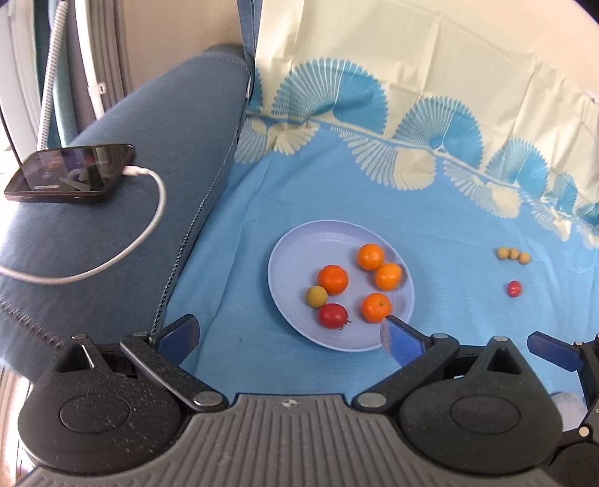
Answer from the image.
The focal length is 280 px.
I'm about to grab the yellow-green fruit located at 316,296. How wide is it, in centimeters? 2.7
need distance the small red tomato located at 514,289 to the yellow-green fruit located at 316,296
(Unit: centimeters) 36.9
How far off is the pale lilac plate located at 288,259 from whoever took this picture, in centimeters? 36.0
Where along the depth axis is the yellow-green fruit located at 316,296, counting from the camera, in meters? 0.321
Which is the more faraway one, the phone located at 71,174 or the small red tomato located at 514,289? small red tomato
